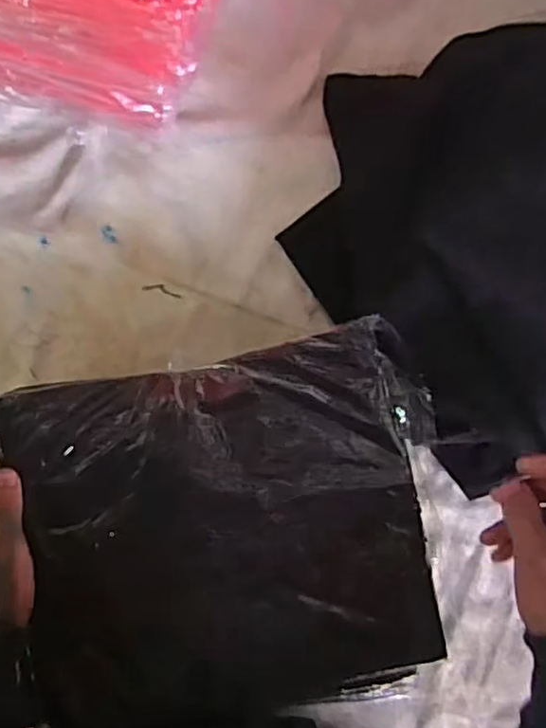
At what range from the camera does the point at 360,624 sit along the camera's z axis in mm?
456

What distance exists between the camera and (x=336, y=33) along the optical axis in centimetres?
62.5

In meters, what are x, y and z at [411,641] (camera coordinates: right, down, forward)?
(0.104, 0.209, 0.454)

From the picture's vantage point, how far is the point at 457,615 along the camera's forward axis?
1.786 ft

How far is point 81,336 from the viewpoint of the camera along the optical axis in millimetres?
567

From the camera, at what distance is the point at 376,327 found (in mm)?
501

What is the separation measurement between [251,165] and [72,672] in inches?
17.70

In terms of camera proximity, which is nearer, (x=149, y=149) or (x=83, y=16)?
(x=83, y=16)

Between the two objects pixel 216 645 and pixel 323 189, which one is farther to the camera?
pixel 323 189

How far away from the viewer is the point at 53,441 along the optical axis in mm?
460

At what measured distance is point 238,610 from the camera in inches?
17.90

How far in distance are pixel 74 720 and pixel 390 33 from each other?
625mm

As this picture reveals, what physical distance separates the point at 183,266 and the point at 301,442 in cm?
20.5

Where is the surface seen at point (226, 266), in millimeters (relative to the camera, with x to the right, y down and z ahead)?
(-44, -78, 588)

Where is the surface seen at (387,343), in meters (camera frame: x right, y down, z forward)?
(0.082, -0.009, 0.494)

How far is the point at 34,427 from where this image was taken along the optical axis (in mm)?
461

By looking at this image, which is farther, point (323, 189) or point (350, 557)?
point (323, 189)

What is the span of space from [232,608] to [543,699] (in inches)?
8.48

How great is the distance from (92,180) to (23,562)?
1.109 ft

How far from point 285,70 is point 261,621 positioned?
0.468 metres

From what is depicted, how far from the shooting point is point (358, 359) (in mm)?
495
